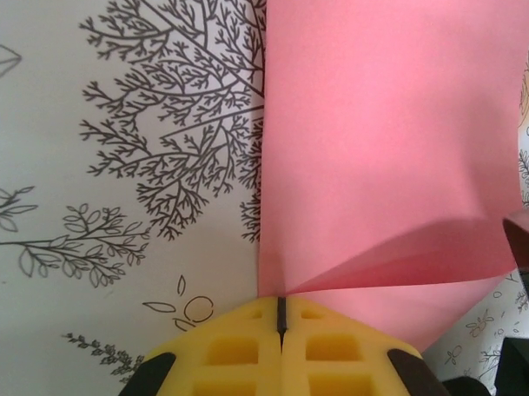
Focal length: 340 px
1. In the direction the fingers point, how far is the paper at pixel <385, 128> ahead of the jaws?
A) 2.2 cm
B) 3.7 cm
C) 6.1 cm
A) 2.2 cm
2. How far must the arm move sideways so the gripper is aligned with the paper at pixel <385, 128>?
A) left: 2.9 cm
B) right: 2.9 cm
B) right: 2.9 cm
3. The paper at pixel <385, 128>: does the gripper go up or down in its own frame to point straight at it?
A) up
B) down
A) up
